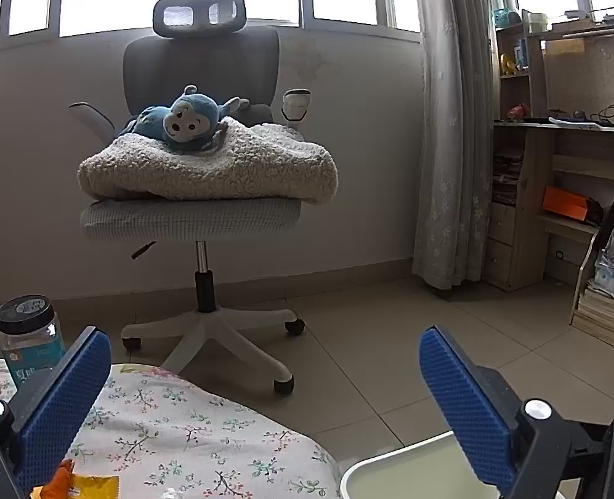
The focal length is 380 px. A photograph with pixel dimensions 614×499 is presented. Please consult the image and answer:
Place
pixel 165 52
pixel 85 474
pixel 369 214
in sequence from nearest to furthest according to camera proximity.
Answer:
1. pixel 85 474
2. pixel 165 52
3. pixel 369 214

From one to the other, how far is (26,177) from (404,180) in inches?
59.29

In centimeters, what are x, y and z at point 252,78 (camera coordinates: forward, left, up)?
(106.9, 15.8, 52.0)

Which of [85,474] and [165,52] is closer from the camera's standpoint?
[85,474]

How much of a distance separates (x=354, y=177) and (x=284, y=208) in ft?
2.647

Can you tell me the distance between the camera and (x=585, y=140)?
1.267 m

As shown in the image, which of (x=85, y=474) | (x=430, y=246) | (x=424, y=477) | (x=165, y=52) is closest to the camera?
(x=85, y=474)

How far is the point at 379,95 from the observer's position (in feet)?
4.790

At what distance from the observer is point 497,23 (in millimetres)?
1499

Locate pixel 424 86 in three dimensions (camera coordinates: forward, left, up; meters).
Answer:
(1.349, -0.476, 0.627)

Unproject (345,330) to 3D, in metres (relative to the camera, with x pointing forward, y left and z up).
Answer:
(1.256, -0.130, -0.271)

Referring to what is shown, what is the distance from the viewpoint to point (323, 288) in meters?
1.557

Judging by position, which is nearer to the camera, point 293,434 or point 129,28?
point 293,434

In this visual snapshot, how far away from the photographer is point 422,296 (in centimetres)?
148.7

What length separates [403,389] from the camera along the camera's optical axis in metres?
0.940

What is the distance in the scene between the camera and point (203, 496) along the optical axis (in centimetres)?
34.5

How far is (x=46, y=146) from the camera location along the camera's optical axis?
106.1cm

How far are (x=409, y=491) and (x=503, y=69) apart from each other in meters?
1.881

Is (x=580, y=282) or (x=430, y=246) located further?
(x=430, y=246)

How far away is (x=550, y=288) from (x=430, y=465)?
55.47 inches

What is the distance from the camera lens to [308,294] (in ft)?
5.049

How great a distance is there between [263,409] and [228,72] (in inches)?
38.38

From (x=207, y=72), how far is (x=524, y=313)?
141.8 cm
